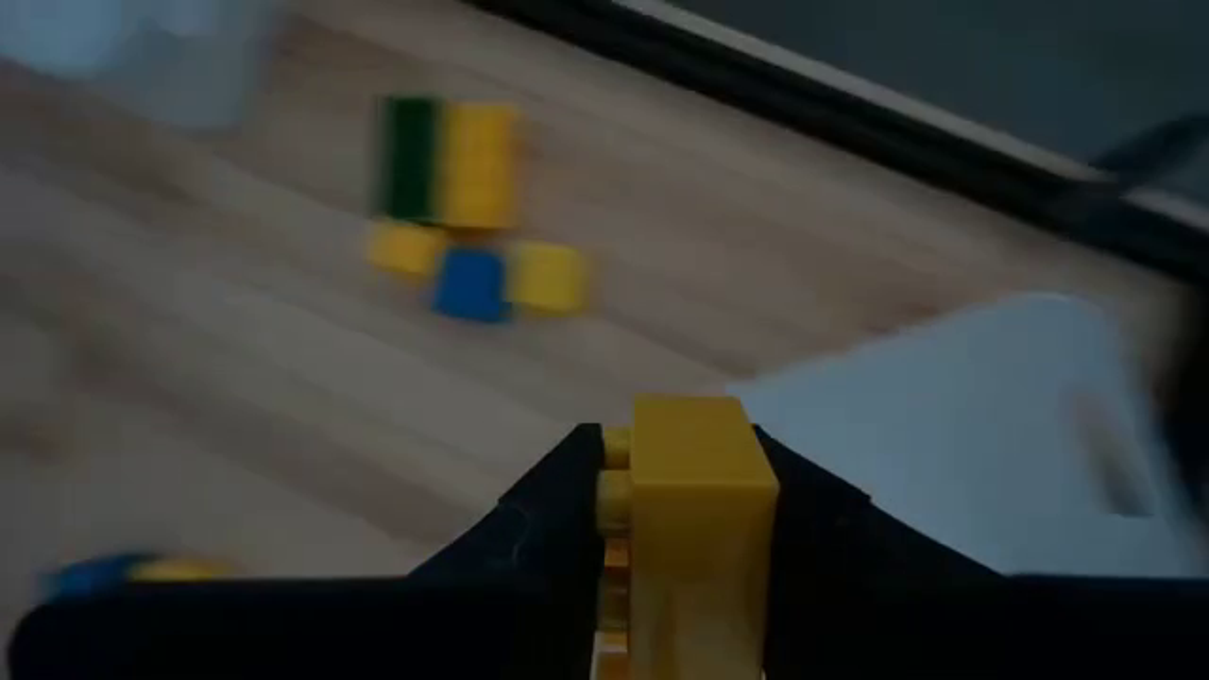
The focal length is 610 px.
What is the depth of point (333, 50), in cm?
33.0
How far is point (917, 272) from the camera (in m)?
0.313
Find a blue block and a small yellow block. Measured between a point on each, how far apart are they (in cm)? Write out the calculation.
Blue block: pixel (467, 299), depth: about 28.7 cm
Small yellow block: pixel (548, 272), depth: about 28.7 cm
Gap across the image: about 4.0 cm
Depth gap = 28.7 - 28.7 = 0.0 cm
Straight-line distance = sqrt(gap across the image^2 + depth gap^2) = sqrt(4.0^2 + 0.0^2) = 4.0 cm
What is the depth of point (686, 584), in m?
0.079
